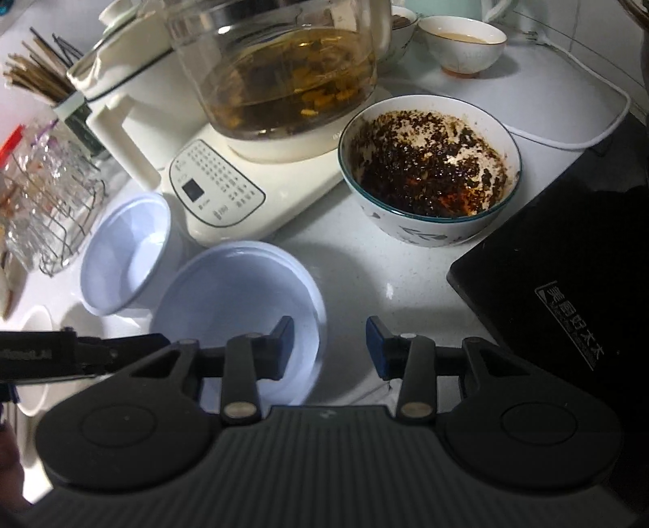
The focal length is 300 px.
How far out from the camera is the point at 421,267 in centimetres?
20.7

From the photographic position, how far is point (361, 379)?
177 mm

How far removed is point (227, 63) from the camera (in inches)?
6.33

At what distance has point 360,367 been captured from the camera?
180mm

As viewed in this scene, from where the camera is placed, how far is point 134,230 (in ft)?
0.855

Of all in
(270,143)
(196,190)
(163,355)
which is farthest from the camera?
(196,190)

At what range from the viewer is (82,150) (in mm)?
360

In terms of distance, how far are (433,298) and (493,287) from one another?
0.043 m

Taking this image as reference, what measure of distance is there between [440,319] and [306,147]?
15.7 cm

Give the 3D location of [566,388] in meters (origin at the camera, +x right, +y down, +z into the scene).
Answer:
(0.059, 0.034, 0.051)

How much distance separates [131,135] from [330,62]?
242mm

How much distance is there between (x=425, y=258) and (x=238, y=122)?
0.171 metres

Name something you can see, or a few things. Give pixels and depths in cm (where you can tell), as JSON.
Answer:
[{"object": "small cup", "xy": [463, 41]}, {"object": "glass kettle", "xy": [284, 69]}, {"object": "black cooktop", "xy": [568, 284], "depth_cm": 16.3}]

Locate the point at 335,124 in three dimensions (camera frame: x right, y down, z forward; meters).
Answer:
(0.005, -0.092, 0.208)

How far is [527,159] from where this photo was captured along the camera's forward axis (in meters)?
0.237

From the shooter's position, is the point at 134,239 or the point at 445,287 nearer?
the point at 445,287

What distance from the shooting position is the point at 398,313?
0.194m

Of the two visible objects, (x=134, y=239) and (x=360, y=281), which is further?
(x=134, y=239)
